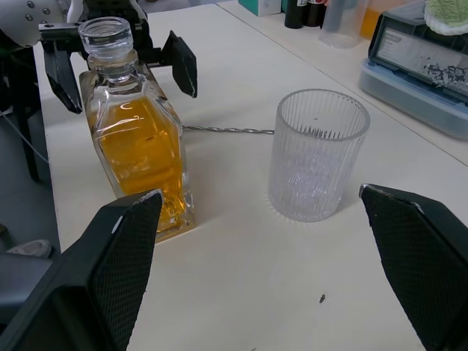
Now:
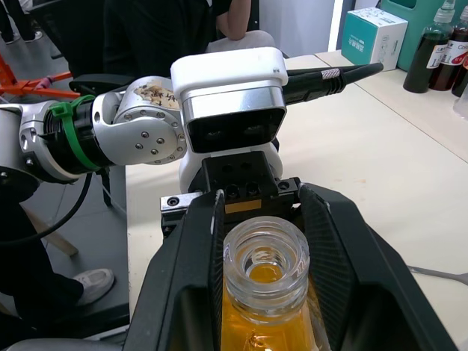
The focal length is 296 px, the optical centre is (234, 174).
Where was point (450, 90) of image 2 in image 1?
[319, 26]
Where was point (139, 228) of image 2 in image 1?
[55, 128]
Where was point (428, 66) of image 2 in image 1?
[298, 4]
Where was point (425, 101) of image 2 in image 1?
[299, 34]
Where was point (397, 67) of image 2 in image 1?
[282, 11]
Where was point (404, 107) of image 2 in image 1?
[282, 38]
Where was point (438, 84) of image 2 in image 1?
[310, 21]
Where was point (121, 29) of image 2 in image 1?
out of view
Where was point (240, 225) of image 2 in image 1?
[94, 23]
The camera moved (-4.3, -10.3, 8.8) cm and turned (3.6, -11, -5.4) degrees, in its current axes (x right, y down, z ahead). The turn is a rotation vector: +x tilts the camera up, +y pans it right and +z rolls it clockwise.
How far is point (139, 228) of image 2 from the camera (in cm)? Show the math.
In image 1: (55, 128)
Lens distortion: small
Without the rotation = (55, 128) rotated by (-3.6, 11, 5.4) degrees = (130, 138)
Parallax in y = 138 - 228 = -90 px
Pixels from centre = 138 - 174 = -36 px
Depth = (focal length * move down - pixels from centre * move ahead) / parallax = (296 * (-10.3) - (-36) * 8.8) / (-90) = (-3048.8 - (-316.8)) / (-90) = -2732 / (-90) = 30.4 cm
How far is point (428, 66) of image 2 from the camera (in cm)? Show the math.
In image 1: (298, 4)
Lens distortion: small
Without the rotation = (298, 4) rotated by (-3.6, 11, 5.4) degrees = (373, 27)
Parallax in x = 373 - 428 = -55 px
Pixels from centre = 373 - 234 = 139 px
Depth = (focal length * move right - pixels from centre * move ahead) / parallax = (296 * (-4.3) - 139 * 8.8) / (-55) = (-1272.8 - 1223.2) / (-55) = -2496 / (-55) = 45.4 cm
